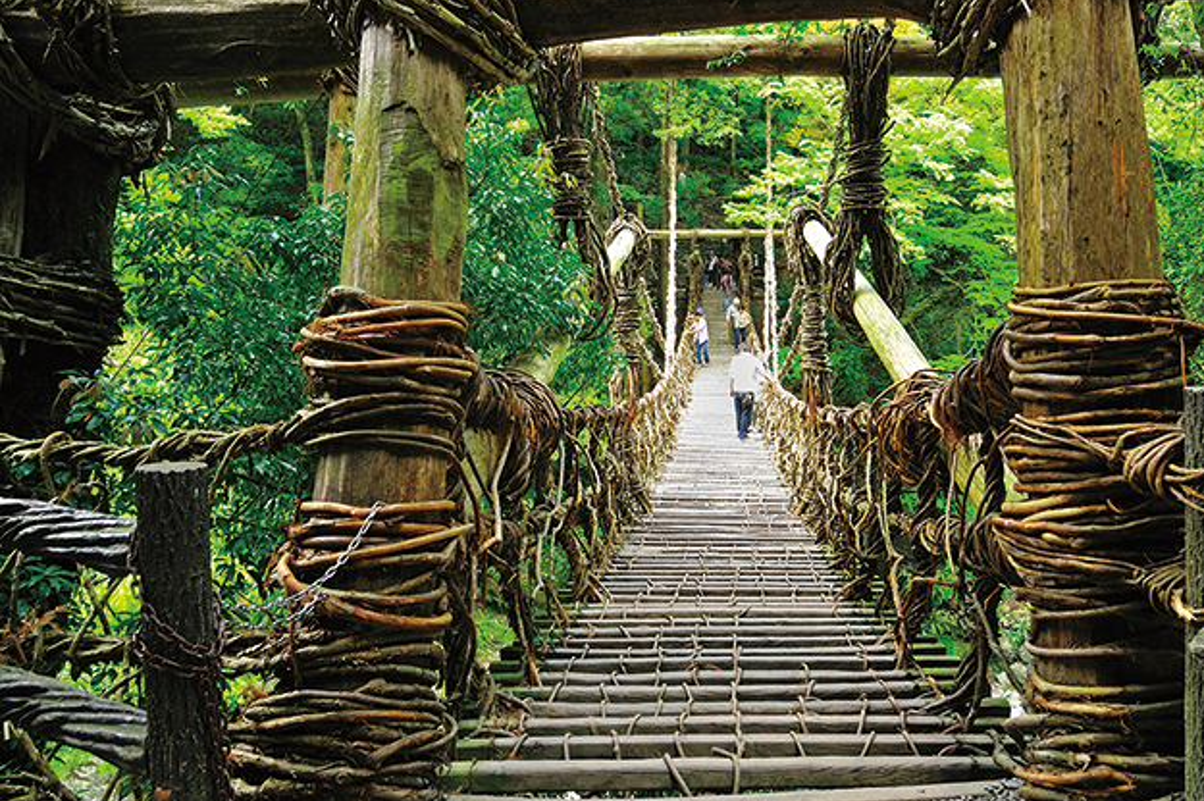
<question>the tall wooden pillar at 1081,224 further than 5 ft from cam</question>
<answer>yep</answer>
<question>Which one is deeper in the image, the point at 1116,382 or the vine bridge at 725,657? Reply in plain English.</question>
<answer>Of the vine bridge at 725,657 and the point at 1116,382, the more distant from the viewpoint is the vine bridge at 725,657.</answer>
<question>How far from the camera would you say the point at 486,151 is? (in feet) Reply in plain English.</question>
<answer>Relative to the camera, the point at 486,151 sits at a depth of 19.9 ft.</answer>
<question>i need the depth for the point at 268,16
(in feet) Reply in plain English.</question>
<answer>The point at 268,16 has a depth from the camera of 12.4 ft.</answer>
